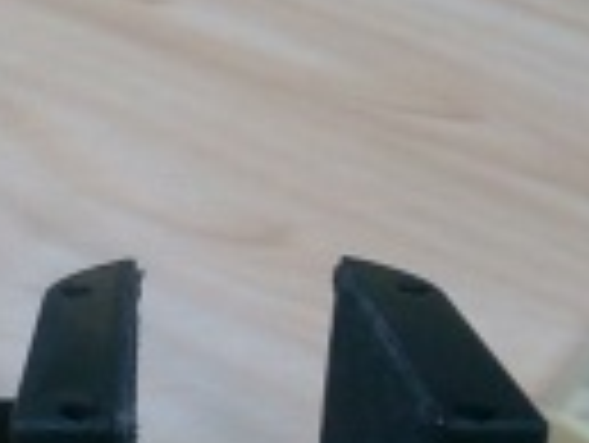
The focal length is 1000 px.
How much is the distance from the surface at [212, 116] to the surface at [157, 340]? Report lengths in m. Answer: 0.074 metres
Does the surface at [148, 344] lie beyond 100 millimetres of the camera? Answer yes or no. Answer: Yes
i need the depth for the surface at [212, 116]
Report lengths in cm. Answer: 27.6 centimetres
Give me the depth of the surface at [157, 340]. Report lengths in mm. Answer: 230 millimetres
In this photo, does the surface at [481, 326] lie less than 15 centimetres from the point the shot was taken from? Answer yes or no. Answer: No
